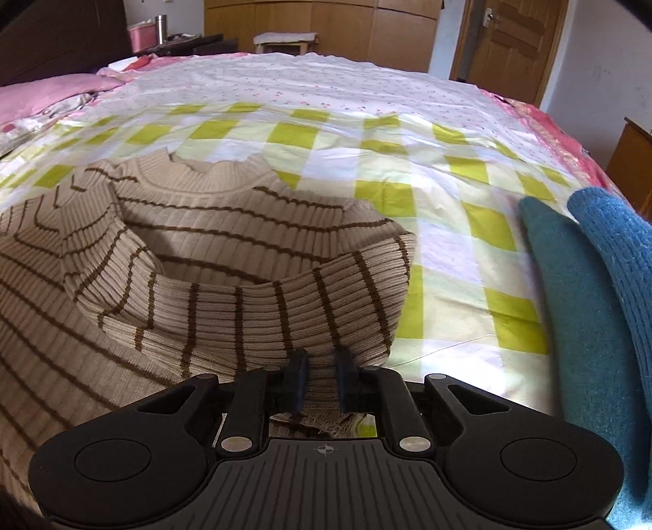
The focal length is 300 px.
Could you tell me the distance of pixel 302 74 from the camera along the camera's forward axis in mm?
645

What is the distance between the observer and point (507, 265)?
9.55 inches

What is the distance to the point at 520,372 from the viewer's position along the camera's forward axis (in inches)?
6.70

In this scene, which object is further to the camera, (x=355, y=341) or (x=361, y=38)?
(x=361, y=38)

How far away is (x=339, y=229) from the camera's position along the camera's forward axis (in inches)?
8.79

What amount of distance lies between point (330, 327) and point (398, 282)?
0.044 meters

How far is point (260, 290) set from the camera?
16.9cm

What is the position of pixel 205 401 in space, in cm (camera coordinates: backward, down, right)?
(-7.3, 3.2, -3.3)

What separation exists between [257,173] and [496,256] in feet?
0.768

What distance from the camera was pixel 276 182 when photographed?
0.262 meters

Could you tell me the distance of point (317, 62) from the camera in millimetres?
828

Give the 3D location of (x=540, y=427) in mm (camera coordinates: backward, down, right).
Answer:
(-53, 34, 51)

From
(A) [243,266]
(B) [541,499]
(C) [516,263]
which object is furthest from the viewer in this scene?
(C) [516,263]

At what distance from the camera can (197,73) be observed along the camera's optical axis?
69.3 cm

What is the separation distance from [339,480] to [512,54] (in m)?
2.949

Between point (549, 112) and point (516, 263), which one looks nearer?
point (516, 263)

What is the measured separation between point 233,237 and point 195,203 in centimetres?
6.2

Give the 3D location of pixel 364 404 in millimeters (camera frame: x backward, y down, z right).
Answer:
(-92, 39, 12)

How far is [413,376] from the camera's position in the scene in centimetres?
16.6

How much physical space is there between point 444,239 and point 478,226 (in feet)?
0.187

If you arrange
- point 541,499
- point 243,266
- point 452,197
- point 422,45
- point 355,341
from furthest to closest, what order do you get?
point 422,45, point 452,197, point 243,266, point 355,341, point 541,499

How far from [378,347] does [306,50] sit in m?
1.996
